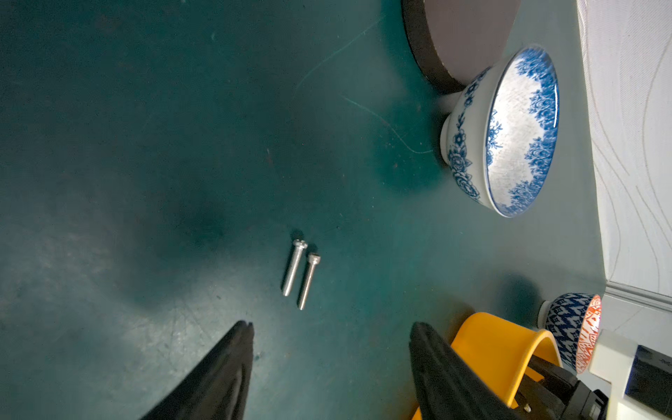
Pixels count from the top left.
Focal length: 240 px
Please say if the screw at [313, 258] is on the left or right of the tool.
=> Relative to my fingers, the screw at [313, 258] is on my left.
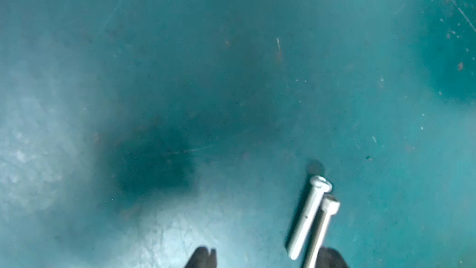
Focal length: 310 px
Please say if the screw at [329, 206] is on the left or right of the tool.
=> Relative to my fingers, the screw at [329, 206] is on my right.
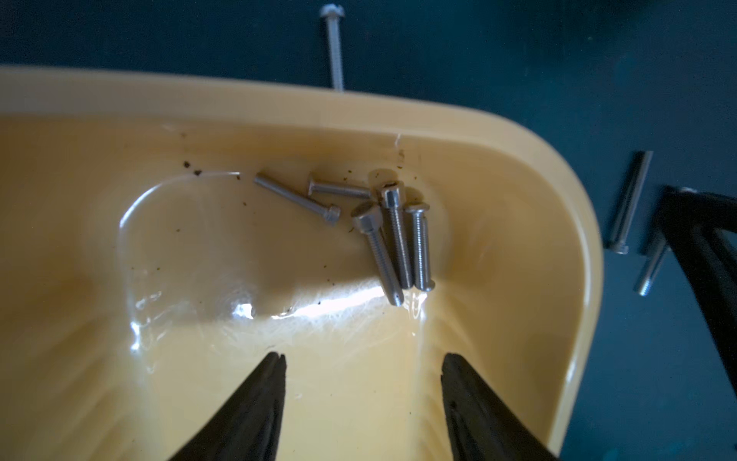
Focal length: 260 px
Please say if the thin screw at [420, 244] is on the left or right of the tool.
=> Relative to my fingers, the thin screw at [420, 244] is on my right.
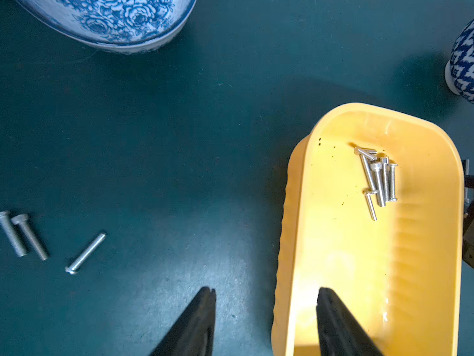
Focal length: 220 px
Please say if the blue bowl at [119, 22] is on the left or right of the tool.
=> Relative to my fingers, the blue bowl at [119, 22] is on my left.
